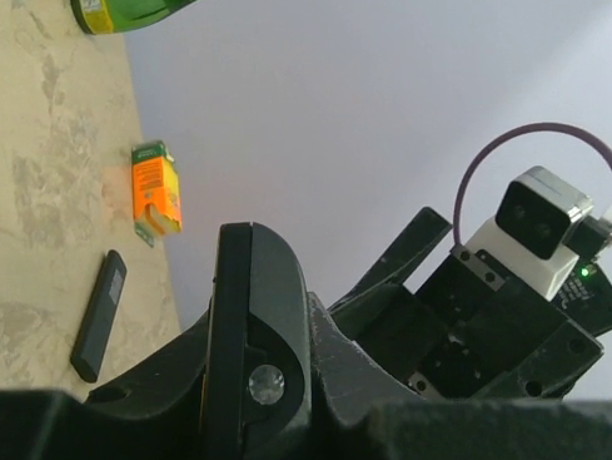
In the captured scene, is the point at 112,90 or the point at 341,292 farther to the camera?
the point at 341,292

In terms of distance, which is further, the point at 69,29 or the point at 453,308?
the point at 69,29

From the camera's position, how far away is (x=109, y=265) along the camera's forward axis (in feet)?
1.741

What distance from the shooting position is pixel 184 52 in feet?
2.687

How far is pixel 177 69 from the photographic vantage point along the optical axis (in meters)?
0.819

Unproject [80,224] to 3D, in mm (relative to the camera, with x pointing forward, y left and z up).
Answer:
(502, 234, 5)

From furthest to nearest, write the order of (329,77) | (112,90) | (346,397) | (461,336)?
1. (329,77)
2. (112,90)
3. (461,336)
4. (346,397)

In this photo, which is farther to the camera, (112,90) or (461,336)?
(112,90)

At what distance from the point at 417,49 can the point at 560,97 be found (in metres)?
0.255

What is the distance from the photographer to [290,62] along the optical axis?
820mm

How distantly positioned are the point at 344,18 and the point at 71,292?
0.622 m

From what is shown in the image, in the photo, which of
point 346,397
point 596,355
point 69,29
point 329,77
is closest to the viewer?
point 346,397

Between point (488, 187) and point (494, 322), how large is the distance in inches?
23.16

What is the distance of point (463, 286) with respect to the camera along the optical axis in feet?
1.016

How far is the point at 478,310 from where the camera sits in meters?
0.300

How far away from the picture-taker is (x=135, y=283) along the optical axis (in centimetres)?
63.1

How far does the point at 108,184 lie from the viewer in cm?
59.7

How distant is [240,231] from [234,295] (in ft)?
0.042

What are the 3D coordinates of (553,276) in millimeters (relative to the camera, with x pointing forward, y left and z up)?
(292, -148, -28)

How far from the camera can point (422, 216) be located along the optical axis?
0.310m

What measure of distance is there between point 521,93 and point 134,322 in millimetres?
707

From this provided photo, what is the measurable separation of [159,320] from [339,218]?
33.1 centimetres

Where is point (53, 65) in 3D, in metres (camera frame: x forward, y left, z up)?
(0.504, 0.268, 0.173)
